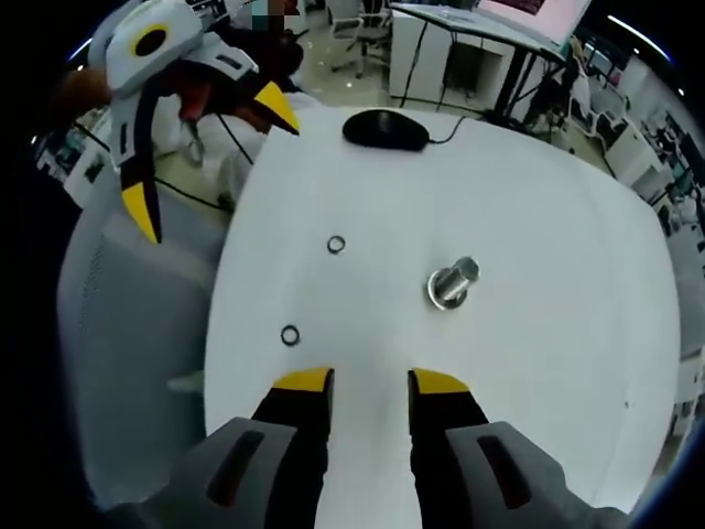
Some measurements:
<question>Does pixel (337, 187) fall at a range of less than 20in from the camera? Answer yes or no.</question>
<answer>Yes</answer>
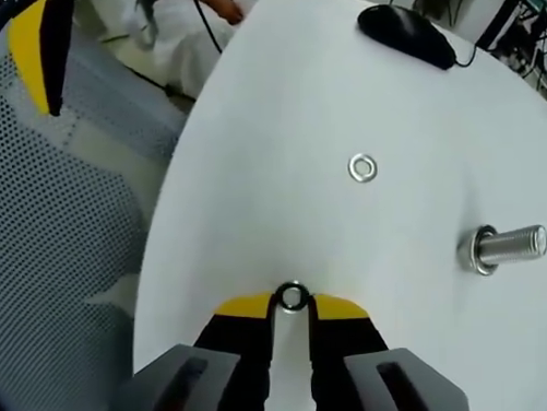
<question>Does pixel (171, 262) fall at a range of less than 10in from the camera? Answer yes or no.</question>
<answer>Yes</answer>
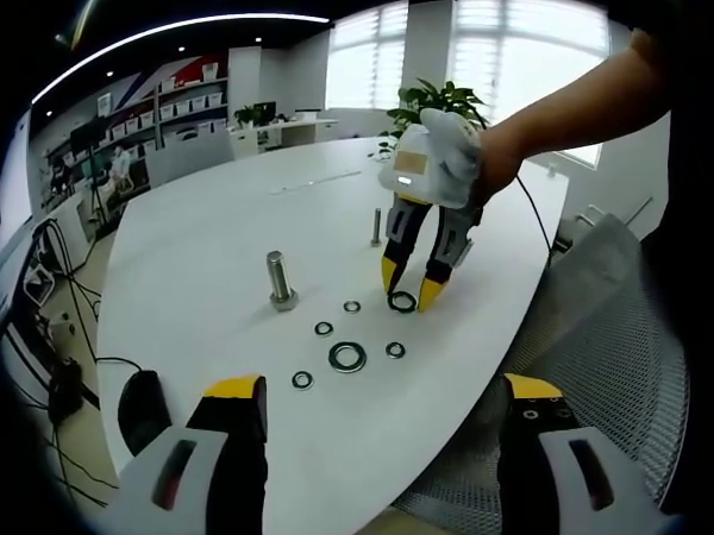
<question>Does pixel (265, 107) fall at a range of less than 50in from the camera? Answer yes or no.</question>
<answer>No</answer>
